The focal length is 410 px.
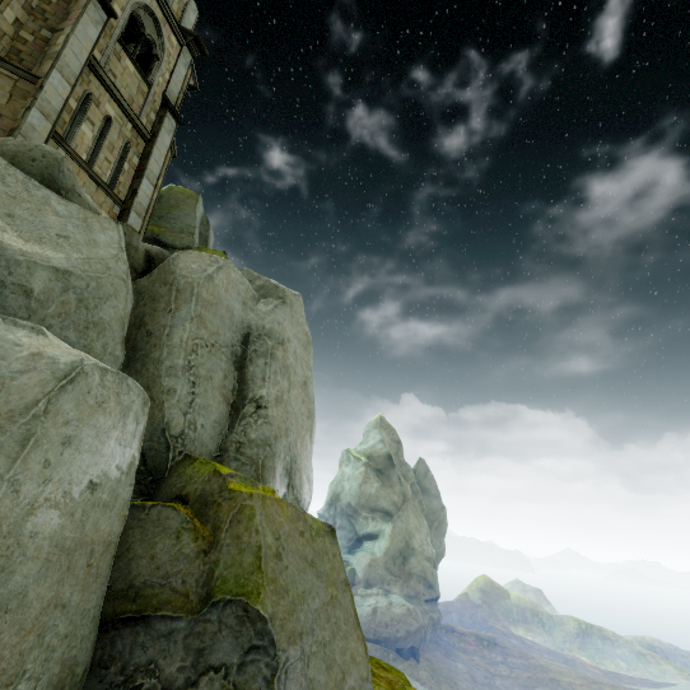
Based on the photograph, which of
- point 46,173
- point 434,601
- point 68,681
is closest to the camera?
point 68,681

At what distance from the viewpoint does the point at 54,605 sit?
471 cm

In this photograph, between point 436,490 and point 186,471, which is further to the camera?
point 436,490

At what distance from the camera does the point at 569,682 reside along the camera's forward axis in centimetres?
4151

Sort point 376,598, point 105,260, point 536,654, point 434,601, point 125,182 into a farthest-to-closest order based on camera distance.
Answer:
point 536,654 → point 434,601 → point 376,598 → point 125,182 → point 105,260

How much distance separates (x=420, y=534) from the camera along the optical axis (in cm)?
5418

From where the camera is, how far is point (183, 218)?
2030 centimetres

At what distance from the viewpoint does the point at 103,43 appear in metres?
14.8

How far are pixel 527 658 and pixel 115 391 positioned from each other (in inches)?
2431

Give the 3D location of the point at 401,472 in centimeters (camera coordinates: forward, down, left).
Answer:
(6214, 1984, -859)

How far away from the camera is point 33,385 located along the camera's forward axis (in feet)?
15.2

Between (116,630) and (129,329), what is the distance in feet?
23.7

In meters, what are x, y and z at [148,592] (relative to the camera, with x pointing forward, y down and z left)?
(6.39, 4.07, 3.23)

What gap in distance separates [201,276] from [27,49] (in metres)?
9.35

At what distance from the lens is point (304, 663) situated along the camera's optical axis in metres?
6.77

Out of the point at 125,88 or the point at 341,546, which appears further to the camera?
the point at 341,546

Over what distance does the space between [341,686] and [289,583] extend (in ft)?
6.79

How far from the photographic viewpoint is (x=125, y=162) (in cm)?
1568

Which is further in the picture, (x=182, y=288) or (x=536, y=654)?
(x=536, y=654)

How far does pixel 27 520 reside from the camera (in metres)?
4.24

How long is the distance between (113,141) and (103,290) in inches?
378

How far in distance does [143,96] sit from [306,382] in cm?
1341

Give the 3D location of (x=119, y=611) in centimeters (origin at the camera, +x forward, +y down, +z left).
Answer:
(603, 416, 352)
